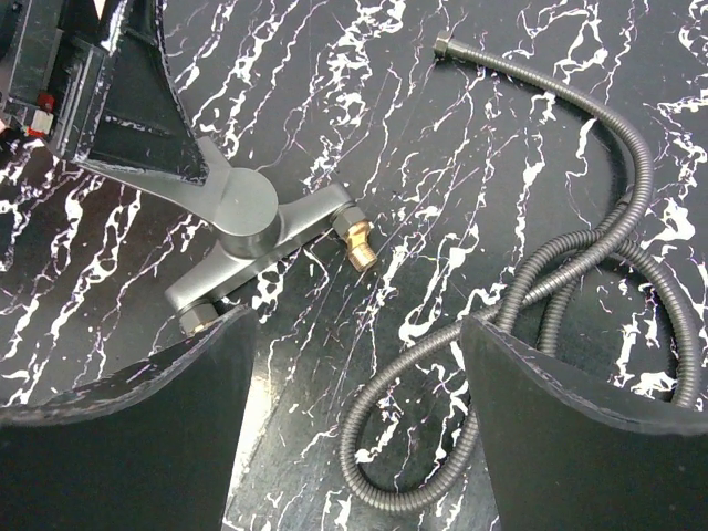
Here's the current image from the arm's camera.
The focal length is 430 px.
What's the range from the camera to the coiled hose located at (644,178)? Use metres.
~0.345 m.
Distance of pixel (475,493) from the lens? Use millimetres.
~301 mm.
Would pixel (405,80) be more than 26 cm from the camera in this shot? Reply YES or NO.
YES.
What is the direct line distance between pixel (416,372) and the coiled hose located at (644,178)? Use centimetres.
~24.0 cm.
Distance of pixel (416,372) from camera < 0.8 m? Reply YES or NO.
YES.
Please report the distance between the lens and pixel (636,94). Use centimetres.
~41.5 cm.
